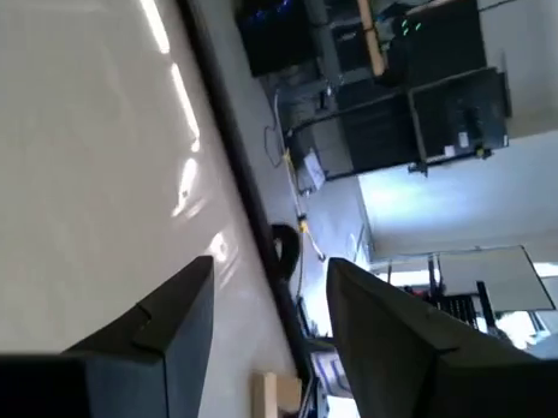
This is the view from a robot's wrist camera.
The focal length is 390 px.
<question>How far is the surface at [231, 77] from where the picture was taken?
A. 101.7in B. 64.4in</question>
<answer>A</answer>
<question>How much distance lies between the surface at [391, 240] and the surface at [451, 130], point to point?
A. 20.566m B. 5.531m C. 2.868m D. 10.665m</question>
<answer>C</answer>
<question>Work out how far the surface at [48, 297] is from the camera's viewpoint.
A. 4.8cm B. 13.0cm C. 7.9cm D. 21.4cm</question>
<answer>D</answer>
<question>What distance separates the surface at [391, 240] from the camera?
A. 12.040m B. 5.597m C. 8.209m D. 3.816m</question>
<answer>B</answer>
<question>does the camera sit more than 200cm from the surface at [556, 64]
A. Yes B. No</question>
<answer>A</answer>
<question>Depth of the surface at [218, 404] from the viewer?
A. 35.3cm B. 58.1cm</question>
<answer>A</answer>
